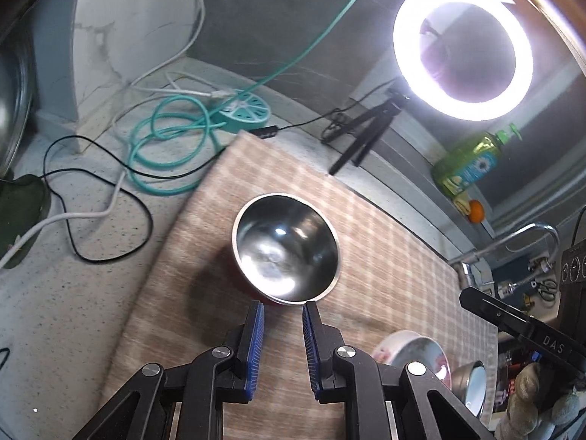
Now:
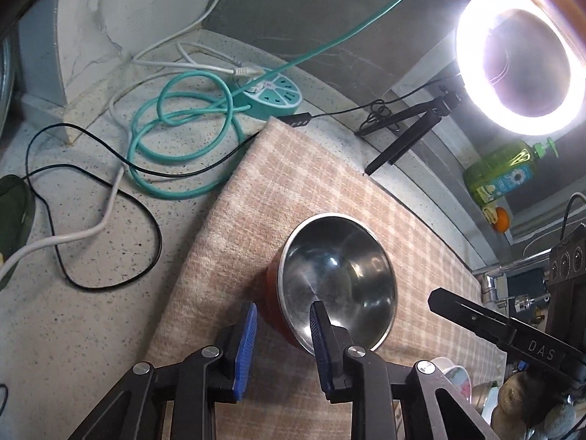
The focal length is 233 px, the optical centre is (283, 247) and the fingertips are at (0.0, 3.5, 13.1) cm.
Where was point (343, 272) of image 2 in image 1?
[292, 241]
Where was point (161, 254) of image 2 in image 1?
[152, 235]
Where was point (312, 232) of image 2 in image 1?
[263, 209]
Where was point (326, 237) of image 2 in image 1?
[275, 212]
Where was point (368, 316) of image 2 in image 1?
[318, 275]
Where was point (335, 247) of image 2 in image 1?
[283, 220]
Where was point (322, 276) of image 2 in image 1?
[274, 244]
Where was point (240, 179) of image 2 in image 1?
[213, 176]
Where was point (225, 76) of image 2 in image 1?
[204, 98]
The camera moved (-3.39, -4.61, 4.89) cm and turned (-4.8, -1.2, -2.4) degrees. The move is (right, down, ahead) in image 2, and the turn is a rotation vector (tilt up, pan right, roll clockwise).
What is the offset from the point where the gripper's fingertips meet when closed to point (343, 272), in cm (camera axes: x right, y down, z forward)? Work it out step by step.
In image 1: (292, 241)
Lens distortion: small
With the camera's turn undone = (292, 241) rotated by (4.8, 1.2, 2.4) degrees = (298, 222)
Shift in y = 222 - 272 = -50 px
Pixels from centre = 222 - 247 = -25 px
Depth = (focal length · move down - pixels from centre · move ahead) / shift = (233 · (-4.61) - (-25) · 4.89) / (-50) = (-1074.13 - (-122.25)) / (-50) = -951.88 / (-50) = 19.0 cm
Right of the camera ≈ 5.1 cm
Down from the camera ≈ 2.1 cm
Offset = (right, down, depth) - fingertips = (5.1, 2.1, 19.0) - (0.0, 3.5, 13.1) = (5.1, -1.4, 5.9) cm
Between the fingers? no
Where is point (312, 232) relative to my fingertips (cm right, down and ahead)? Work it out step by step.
In image 1: (263, 209)
Lens distortion: small
With the camera's turn undone = (263, 209) rotated by (4.8, 1.2, 2.4) degrees = (270, 188)
Shift in y = 188 - 232 = -44 px
Pixels from centre = 188 - 247 = -59 px
Depth = (focal length · move down - pixels from centre · move ahead) / shift = (233 · (-4.61) - (-59) · 4.89) / (-44) = (-1074.13 - (-288.51)) / (-44) = -785.62 / (-44) = 17.9 cm
Right of the camera = (x - centre x) · depth / focal length = (312 - 283) · 17.9 / 233 = 2.2 cm
Down from the camera = (y - centre y) · depth / focal length = (232 - 247) · 17.9 / 233 = -1.2 cm
Offset = (right, down, depth) - fingertips = (2.2, -1.2, 17.9) - (0.0, 3.5, 13.1) = (2.2, -4.7, 4.8) cm
Between the fingers? no
